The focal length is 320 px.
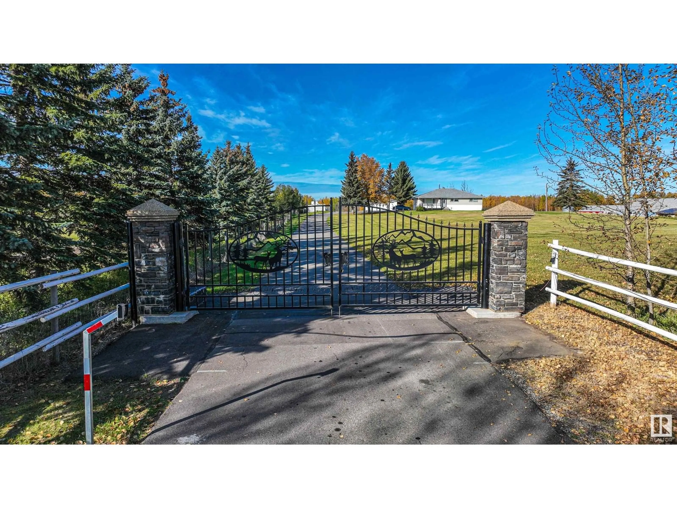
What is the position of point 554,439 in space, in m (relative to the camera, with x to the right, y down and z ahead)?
(1.81, 1.55, 2.68)

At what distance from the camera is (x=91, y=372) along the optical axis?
2.79 metres

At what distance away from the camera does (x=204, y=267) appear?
20.3ft

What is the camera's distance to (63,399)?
11.1ft

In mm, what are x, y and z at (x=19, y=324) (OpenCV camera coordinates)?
(-3114, 690, 3135)

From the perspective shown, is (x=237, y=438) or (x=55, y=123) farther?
(x=55, y=123)

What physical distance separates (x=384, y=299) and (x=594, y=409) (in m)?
4.45

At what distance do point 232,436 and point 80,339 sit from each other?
3.89 meters

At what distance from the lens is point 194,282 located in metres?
8.90

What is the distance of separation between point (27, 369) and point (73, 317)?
1.84 meters

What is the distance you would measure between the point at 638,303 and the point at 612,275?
1.54 meters

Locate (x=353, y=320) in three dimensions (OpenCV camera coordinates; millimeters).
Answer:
(280, 1203, 5812)

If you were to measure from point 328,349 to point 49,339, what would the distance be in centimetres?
338

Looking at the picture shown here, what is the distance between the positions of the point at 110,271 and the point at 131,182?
225 inches

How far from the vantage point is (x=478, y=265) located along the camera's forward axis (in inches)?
242

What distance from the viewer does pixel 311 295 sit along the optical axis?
612cm

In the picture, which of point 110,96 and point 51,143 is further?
point 110,96

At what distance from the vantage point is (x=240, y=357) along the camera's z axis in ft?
14.2

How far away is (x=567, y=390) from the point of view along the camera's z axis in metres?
3.41

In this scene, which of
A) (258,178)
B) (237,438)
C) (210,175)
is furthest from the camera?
(258,178)

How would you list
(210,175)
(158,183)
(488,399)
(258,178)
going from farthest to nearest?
(258,178) → (210,175) → (158,183) → (488,399)

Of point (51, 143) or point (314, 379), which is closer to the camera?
point (314, 379)

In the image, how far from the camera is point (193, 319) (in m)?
5.84
